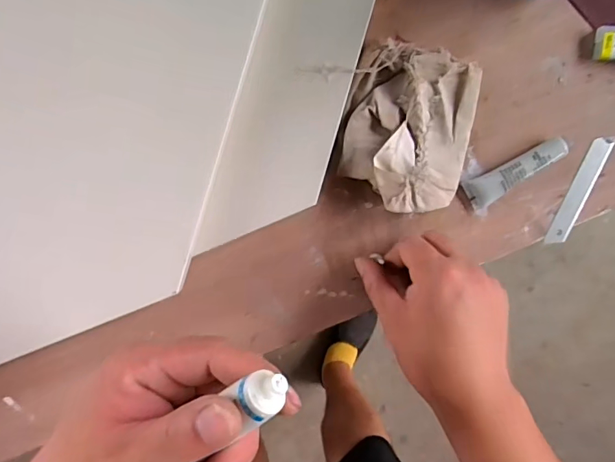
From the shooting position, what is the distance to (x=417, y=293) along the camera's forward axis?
0.334 m

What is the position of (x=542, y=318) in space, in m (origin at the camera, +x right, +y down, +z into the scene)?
(0.570, 0.212, 1.151)

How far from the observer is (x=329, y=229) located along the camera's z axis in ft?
1.308

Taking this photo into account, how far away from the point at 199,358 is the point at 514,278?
1062 mm

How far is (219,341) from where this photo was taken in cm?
23.3

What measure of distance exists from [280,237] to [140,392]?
0.619 feet

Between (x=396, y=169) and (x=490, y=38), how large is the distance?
0.455 feet

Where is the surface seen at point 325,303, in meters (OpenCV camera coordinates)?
(0.016, 0.062, 0.412)

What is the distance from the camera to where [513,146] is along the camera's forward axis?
0.395 metres

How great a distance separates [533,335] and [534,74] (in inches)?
36.32

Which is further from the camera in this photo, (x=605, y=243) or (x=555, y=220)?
(x=605, y=243)

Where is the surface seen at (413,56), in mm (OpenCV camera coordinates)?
(82, -136, 374)

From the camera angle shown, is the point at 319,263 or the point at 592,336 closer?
the point at 319,263

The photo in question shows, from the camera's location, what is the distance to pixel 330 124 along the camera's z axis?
0.375m

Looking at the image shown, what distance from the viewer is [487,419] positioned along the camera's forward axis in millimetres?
310

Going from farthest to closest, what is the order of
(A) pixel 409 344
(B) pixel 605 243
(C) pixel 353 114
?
(B) pixel 605 243 → (C) pixel 353 114 → (A) pixel 409 344

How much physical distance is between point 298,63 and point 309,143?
0.060 metres

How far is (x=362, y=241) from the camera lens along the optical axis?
1.323 ft

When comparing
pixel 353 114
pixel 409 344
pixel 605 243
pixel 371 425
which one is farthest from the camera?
pixel 605 243

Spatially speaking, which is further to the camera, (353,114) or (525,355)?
(525,355)

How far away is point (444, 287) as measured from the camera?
12.70 inches

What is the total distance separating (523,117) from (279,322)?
0.265 meters

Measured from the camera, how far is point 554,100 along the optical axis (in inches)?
15.42
